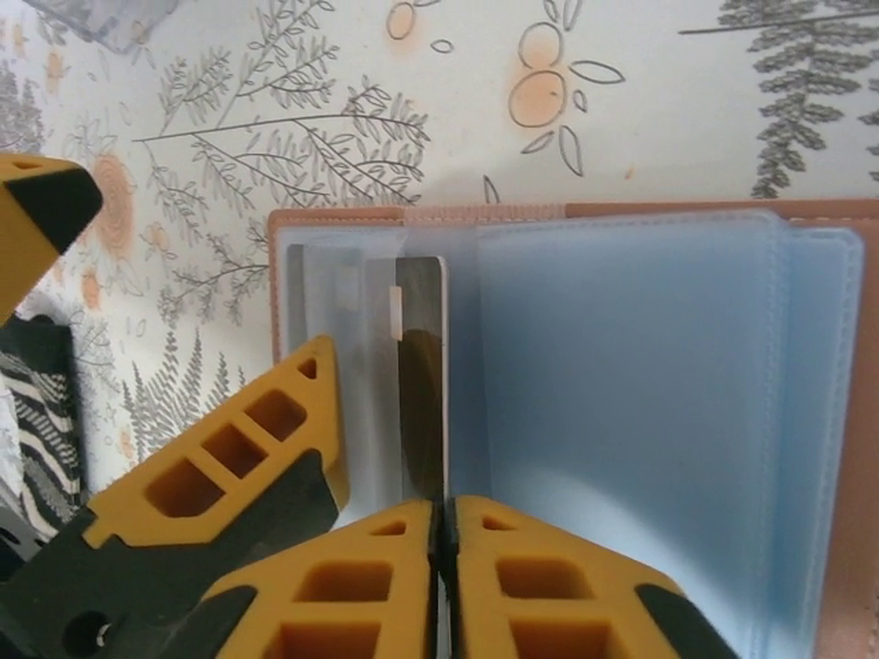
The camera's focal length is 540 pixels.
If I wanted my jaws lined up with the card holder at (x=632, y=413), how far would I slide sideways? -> right: 3 cm
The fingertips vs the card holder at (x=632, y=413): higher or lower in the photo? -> lower
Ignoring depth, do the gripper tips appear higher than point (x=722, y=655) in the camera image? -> yes
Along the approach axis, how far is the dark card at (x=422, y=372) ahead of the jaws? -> 2 cm
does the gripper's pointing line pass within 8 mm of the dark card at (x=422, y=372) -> no
